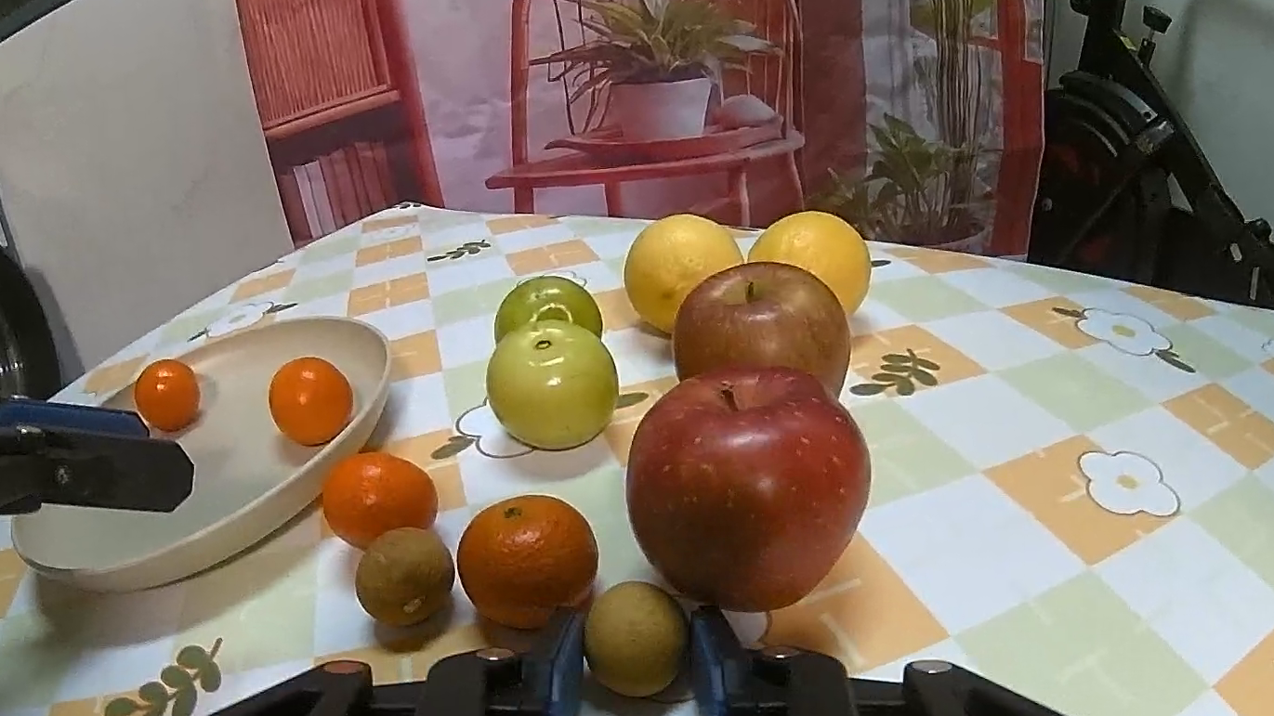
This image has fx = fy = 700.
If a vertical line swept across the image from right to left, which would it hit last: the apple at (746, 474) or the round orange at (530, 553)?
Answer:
The round orange.
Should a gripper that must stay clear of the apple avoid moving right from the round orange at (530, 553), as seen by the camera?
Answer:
Yes.
